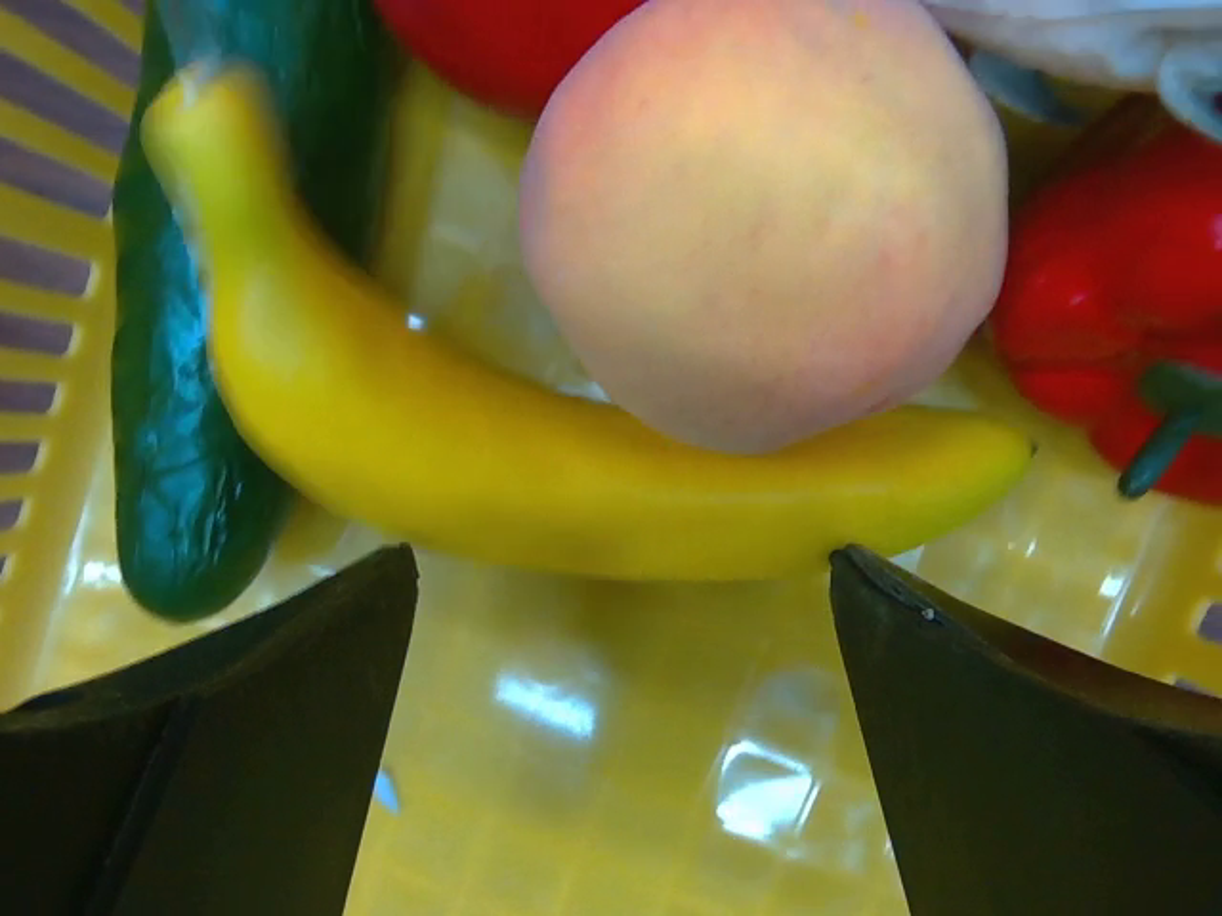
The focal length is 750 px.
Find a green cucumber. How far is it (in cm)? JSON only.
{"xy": [201, 506], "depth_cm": 14.8}
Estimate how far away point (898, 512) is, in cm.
14.5
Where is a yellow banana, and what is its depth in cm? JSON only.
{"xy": [409, 437], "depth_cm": 12.9}
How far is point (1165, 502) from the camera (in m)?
0.169
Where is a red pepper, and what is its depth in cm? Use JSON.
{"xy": [1104, 323], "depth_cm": 12.7}
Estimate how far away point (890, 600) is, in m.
0.115
